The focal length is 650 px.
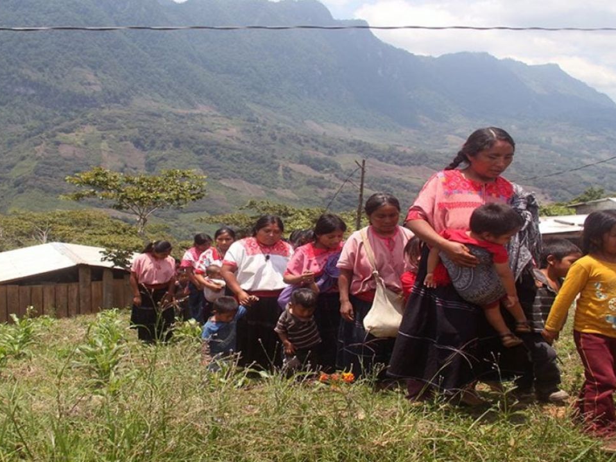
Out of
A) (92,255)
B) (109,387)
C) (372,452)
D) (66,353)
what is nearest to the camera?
(372,452)

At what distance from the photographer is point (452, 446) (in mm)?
2572

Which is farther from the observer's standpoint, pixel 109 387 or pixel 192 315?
pixel 192 315

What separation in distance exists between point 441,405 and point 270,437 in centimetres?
85

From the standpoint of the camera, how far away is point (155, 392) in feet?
8.58

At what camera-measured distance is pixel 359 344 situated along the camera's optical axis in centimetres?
364

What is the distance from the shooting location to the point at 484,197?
3.19 m

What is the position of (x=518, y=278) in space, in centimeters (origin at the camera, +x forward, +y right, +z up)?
(318, 102, -23)

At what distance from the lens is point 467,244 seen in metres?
3.03

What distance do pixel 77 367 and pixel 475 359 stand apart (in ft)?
7.15

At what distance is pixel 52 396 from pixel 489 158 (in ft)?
7.35

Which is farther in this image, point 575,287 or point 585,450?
point 575,287

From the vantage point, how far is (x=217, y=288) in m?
5.13

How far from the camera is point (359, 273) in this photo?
3.81 m

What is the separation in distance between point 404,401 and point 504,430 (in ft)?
1.72

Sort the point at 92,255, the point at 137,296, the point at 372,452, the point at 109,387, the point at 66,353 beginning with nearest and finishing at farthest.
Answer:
the point at 372,452
the point at 109,387
the point at 66,353
the point at 137,296
the point at 92,255

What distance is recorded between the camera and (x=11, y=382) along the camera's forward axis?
10.3 feet

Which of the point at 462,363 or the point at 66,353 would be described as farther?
the point at 66,353

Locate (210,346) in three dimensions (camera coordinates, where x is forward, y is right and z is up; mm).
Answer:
(4345, -649, -769)

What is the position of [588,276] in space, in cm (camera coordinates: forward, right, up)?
(308, 132, -21)

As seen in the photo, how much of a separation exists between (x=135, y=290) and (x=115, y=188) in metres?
21.2

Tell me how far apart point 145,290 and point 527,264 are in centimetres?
442

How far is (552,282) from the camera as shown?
416cm
